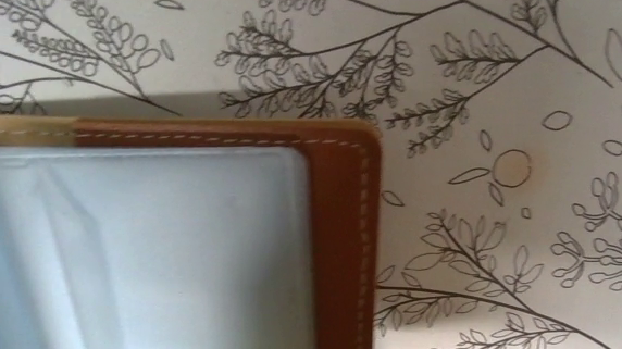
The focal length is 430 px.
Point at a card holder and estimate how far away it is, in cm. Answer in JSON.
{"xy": [318, 166], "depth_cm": 8.3}
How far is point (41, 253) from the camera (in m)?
0.090
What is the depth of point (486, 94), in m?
0.089
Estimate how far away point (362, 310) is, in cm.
9.7
